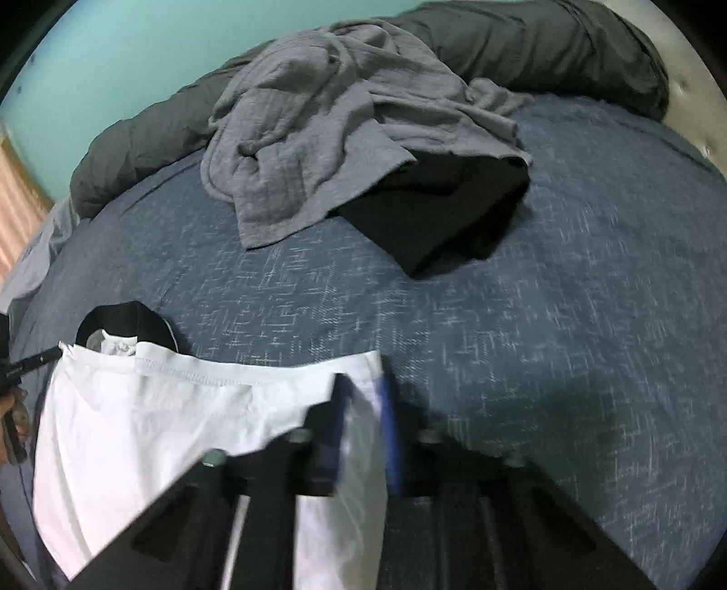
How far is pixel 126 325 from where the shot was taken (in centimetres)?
18.1

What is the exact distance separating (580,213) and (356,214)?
0.186 meters

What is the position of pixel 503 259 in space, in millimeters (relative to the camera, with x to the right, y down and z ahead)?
(92, -34, 165)

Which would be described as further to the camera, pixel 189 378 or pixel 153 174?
pixel 153 174

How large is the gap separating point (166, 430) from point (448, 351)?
15.7cm

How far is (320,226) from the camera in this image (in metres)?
0.219

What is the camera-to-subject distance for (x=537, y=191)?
0.632ft

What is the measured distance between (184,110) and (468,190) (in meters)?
0.684

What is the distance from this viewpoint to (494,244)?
17.2 centimetres

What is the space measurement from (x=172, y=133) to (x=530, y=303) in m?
0.753

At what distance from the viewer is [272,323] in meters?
0.175

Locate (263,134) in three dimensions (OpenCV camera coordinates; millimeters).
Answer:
(-103, -183, 234)

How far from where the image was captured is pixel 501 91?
0.286 meters

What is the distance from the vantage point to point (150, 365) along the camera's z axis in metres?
0.128

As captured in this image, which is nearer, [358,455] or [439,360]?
[358,455]

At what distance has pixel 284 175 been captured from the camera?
218 millimetres

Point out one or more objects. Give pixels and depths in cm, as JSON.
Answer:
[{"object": "black garment", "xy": [127, 322], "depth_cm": 18.1}, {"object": "crumpled grey garment", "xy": [327, 118], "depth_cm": 24.1}]

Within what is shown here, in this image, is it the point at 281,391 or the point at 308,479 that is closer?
the point at 308,479
